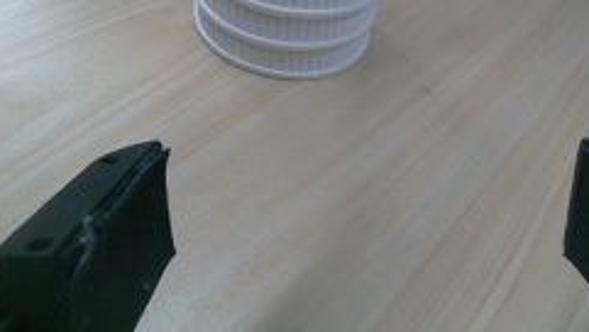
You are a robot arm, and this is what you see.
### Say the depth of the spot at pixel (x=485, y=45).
Approx. 9.9 in.

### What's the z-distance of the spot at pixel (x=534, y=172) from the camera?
Approx. 7.9 in.

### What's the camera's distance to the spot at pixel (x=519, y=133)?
Approx. 8.4 in.

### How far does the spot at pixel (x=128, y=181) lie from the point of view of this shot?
Approx. 3.4 in.

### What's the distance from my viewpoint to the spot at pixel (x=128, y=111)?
Approx. 7.6 in.

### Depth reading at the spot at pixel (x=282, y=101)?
Approx. 8.2 in.

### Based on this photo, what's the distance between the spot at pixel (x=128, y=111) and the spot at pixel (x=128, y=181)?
Approx. 4.5 in.

